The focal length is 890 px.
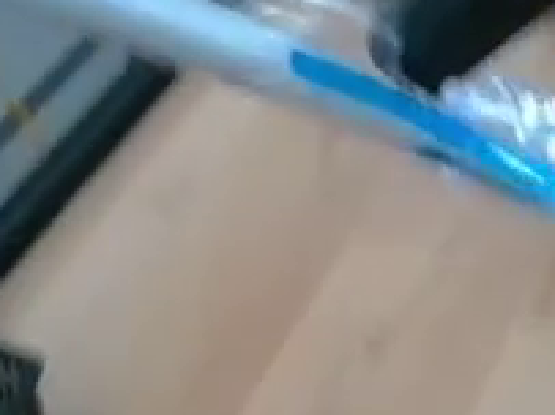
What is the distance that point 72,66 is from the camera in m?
2.17

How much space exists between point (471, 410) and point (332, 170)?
0.544ft

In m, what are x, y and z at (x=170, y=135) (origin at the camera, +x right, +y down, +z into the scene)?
(-0.059, -0.040, 0.522)

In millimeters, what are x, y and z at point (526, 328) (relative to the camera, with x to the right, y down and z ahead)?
(109, 53, 377)

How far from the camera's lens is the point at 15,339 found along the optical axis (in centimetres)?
43.6

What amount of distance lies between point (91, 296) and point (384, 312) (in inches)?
5.79

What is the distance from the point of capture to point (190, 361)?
40.4 cm

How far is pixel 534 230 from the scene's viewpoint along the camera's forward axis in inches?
16.38

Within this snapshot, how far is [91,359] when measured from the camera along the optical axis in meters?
0.42

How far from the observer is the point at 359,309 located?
404mm

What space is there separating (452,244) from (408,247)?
21 millimetres

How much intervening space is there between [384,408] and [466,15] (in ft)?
0.88

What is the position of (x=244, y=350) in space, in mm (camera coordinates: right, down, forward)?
(-14, 66, 401)

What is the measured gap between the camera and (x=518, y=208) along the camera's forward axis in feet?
1.40

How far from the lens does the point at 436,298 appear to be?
15.71 inches

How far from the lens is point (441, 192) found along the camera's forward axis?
447 millimetres
